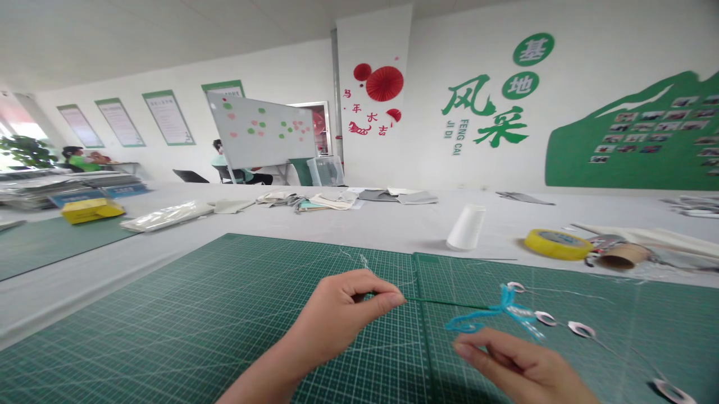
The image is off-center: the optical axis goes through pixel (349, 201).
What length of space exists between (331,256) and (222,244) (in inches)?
14.83

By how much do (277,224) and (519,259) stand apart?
0.768 metres

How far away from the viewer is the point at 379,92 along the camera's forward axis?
7.330 ft

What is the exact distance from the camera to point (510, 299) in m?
0.139

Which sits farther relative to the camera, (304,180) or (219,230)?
(304,180)

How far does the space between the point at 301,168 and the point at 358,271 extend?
266.7 centimetres

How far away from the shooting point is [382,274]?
0.396 meters

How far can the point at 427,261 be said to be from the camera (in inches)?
17.09

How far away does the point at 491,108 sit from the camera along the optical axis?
7.844 ft

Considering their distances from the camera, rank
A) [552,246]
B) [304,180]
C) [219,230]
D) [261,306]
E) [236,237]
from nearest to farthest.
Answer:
[261,306], [552,246], [236,237], [219,230], [304,180]

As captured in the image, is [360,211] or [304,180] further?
[304,180]

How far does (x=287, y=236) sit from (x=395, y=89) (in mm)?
2690

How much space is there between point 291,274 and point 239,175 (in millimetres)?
3608

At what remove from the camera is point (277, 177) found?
438.6 centimetres

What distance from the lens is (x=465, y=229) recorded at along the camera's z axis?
17.86 inches

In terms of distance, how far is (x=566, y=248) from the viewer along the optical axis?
44.6cm

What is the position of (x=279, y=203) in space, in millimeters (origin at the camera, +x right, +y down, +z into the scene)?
(-377, 14, 931)

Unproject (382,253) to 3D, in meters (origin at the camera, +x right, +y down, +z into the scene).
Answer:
(0.088, 0.185, 0.468)

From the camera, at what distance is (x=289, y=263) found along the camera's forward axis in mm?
446

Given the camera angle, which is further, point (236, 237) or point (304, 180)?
point (304, 180)

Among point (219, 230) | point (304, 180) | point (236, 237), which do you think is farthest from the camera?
point (304, 180)

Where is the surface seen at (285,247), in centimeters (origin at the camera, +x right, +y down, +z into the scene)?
(-19.4, 18.2, 52.1)

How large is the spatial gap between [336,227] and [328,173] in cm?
225.9
